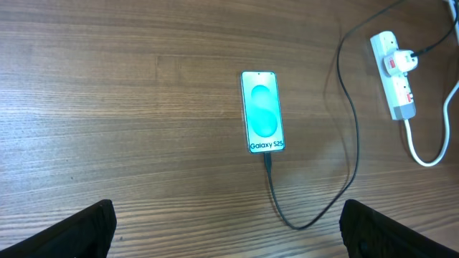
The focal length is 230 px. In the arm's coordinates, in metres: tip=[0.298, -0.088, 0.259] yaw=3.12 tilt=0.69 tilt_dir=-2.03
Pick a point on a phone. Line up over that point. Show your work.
Phone: at (259, 82)
Where the gripper would land: (169, 178)
Gap right in the image ~ 0.149 m
Gap up in the image ~ 0.169 m
Image right, in the arm's axes = (cos(yaw), sin(yaw)) = (cos(3.12), sin(3.12)) = (-1.000, 0.022)
Image up, in the arm's axes = (-sin(yaw), cos(yaw)) = (-0.022, -1.000)
Move = gap right * image right + gap up * image up = 0.149 * (-1.000, 0.022) + 0.169 * (-0.022, -1.000) = (-0.153, -0.166) m
Goal = tip + move = (0.298, -0.088) + (-0.153, -0.166) = (0.145, -0.254) m
Length of the move = sqrt((-0.153)**2 + (-0.166)**2) = 0.226 m
Lined up before moving (within 0.02 m)? 0.226 >= 0.02, so no
